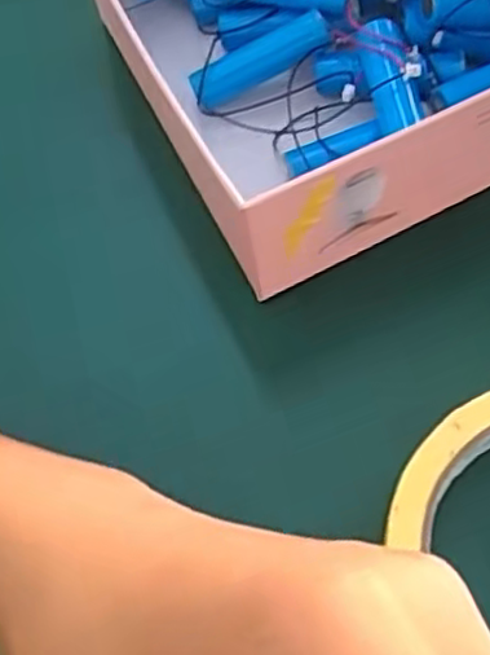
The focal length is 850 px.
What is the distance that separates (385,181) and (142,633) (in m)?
0.14

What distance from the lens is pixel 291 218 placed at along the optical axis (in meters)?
0.23

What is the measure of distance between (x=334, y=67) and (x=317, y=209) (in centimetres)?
7.5

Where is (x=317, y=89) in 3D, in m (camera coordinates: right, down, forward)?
(0.024, -0.080, 0.279)

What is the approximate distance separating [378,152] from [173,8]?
122mm

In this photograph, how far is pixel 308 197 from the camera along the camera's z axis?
220 mm

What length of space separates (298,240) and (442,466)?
2.80 inches

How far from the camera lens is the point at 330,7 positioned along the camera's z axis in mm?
275

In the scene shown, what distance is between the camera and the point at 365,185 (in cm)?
22.7

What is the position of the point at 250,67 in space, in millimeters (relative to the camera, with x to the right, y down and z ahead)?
(2, -88, 281)

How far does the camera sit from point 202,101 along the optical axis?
28.3 cm

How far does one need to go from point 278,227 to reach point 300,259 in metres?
0.02

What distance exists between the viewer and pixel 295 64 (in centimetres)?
27.9

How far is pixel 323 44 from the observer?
0.27 metres

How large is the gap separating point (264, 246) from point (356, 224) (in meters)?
0.03

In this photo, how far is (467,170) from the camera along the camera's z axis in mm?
253

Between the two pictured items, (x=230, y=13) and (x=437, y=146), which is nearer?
(x=437, y=146)

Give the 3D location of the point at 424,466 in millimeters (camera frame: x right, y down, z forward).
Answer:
(46, 35, 222)

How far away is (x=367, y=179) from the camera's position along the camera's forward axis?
22.4 cm
